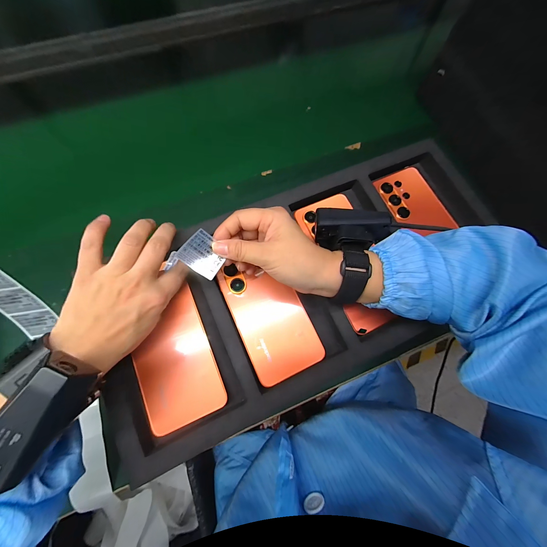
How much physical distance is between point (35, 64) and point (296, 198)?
70.9 centimetres

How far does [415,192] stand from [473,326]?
18.5 cm

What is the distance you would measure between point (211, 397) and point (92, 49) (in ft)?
2.57

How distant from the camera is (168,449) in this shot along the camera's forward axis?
0.21 m

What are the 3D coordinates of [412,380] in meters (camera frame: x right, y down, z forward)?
(0.647, 0.498, 1.084)

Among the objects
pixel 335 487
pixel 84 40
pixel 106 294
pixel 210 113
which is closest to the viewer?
pixel 106 294

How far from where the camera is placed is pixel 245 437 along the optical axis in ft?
1.50

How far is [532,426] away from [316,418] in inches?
7.94

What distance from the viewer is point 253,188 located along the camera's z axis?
1.409 feet

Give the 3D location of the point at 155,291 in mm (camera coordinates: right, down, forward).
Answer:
(-106, 16, 210)

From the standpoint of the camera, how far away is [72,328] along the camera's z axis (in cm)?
18.5

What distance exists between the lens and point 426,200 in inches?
12.21

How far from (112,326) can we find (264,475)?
0.740 feet

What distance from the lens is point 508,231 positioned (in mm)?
196

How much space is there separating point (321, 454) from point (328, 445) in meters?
0.01

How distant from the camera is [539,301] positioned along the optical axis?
0.18 metres

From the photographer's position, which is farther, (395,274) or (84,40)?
(84,40)

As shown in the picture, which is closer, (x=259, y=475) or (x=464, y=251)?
(x=464, y=251)

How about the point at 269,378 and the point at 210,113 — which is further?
the point at 210,113

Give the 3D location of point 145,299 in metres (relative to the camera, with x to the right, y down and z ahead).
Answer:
(-0.113, 0.023, 0.205)

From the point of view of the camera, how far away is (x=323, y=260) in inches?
8.32

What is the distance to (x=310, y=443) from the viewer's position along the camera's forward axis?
0.883 feet

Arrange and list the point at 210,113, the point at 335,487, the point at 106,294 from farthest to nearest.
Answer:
the point at 210,113
the point at 335,487
the point at 106,294
